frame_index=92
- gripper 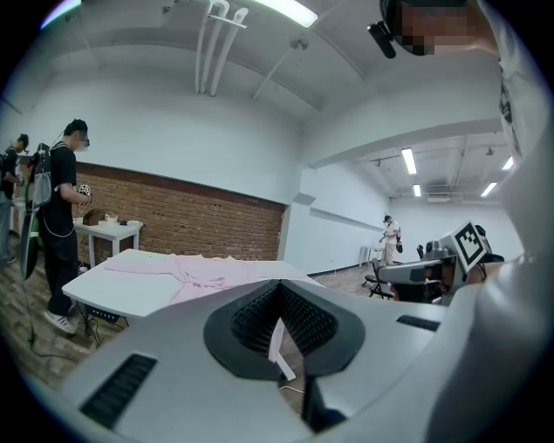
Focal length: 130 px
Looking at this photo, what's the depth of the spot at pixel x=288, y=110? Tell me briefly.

Estimated at 1.97m.

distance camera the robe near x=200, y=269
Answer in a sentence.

It's about 0.63m away.

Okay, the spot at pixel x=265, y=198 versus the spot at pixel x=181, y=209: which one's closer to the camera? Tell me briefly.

The spot at pixel x=181, y=209, I think.

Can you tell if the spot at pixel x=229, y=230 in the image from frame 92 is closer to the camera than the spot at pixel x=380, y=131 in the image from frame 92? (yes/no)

no

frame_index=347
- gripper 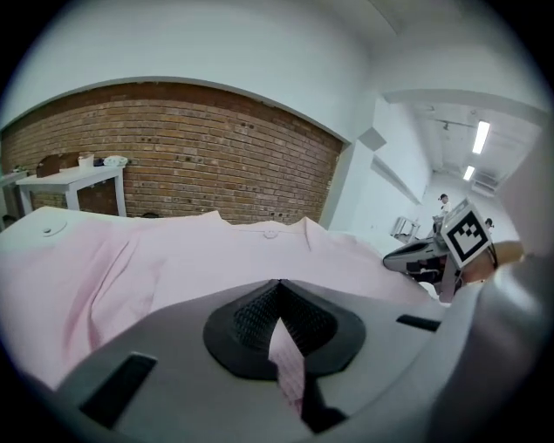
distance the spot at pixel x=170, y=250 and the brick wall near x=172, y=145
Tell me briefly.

Around 1.10m.

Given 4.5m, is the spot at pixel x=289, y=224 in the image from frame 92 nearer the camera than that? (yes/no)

yes

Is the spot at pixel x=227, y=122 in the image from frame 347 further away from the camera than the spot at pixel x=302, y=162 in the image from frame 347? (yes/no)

no

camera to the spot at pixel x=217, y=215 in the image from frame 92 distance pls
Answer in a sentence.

It's 1.73m away.

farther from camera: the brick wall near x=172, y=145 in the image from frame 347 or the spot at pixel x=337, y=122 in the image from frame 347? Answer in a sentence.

It would be the spot at pixel x=337, y=122 in the image from frame 347.

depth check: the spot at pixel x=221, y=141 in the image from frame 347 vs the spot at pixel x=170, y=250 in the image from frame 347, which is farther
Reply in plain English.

Looks like the spot at pixel x=221, y=141 in the image from frame 347.

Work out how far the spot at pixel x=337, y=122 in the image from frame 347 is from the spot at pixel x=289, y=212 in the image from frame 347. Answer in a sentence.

I get 1.08m.

